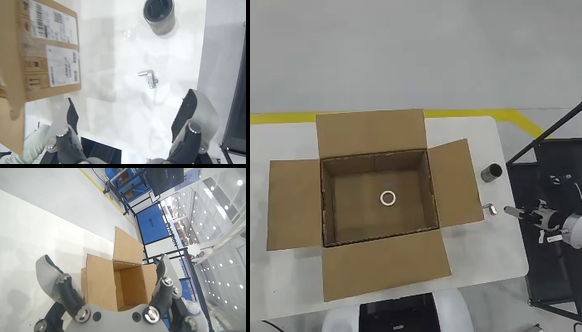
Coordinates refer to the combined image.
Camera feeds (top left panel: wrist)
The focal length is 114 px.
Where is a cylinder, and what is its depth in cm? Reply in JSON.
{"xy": [159, 14], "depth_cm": 19.7}
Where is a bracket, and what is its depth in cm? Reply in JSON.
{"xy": [149, 77], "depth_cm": 25.8}
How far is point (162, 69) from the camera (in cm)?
26.4
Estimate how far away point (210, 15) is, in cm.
67.4
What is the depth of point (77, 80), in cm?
35.2
